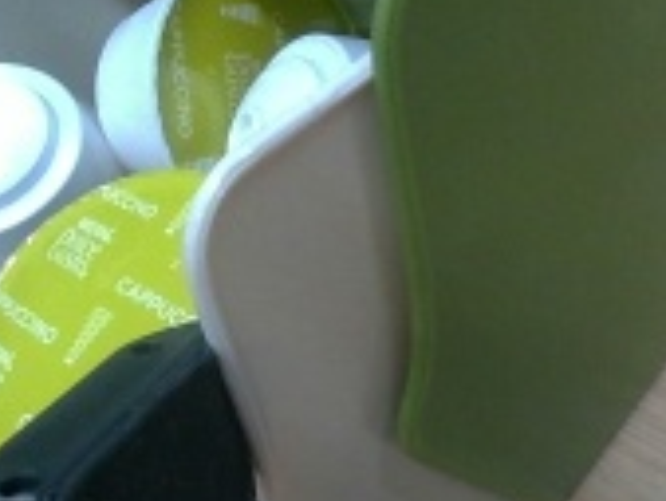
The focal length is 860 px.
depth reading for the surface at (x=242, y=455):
91 mm
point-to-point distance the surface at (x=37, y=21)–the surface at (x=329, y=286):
147 mm
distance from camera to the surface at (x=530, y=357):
135 mm
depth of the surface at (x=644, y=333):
171 mm
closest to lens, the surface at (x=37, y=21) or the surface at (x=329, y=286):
the surface at (x=329, y=286)
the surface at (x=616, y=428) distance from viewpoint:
179 mm
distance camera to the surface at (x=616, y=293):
152 mm
